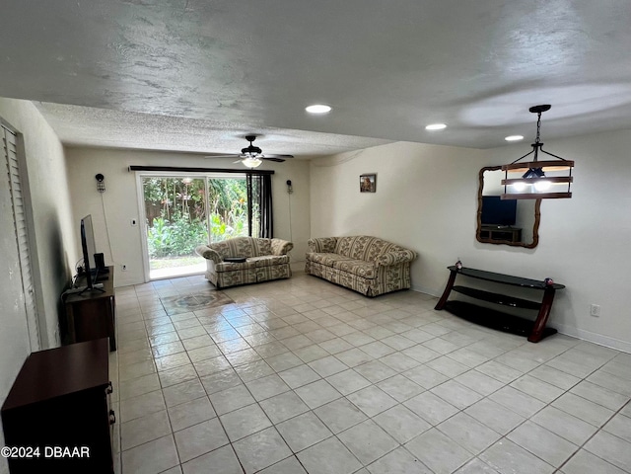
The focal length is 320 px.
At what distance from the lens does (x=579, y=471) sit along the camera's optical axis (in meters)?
1.79

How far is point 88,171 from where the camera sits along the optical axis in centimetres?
524

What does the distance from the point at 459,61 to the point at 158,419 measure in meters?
2.80

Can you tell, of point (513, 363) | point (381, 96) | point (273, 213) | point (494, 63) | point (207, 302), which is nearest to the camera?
point (494, 63)

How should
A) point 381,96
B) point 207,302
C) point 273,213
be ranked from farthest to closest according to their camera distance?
1. point 273,213
2. point 207,302
3. point 381,96

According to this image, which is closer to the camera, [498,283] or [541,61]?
[541,61]

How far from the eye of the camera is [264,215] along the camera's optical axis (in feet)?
22.5

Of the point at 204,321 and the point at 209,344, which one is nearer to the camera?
the point at 209,344

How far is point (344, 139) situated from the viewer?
4.70 meters

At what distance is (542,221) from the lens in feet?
11.7

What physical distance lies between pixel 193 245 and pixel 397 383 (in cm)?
500

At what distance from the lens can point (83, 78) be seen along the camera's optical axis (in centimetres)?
150

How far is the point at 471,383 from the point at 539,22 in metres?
2.51

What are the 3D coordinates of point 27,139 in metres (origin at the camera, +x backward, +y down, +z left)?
(-2.41, -0.73, 2.17)

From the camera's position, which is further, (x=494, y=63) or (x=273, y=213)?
(x=273, y=213)

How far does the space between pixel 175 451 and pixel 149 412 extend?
0.50 metres

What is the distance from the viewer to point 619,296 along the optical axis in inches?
122

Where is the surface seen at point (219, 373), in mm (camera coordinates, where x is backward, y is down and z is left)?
(-2803, 1195, 841)

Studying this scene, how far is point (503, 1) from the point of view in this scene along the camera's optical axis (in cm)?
95

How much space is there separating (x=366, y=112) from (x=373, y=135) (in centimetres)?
90

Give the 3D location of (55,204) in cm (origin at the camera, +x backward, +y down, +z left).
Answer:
(-345, -34, 279)

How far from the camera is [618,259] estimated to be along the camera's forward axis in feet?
10.1

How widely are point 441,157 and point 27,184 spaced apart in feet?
14.9
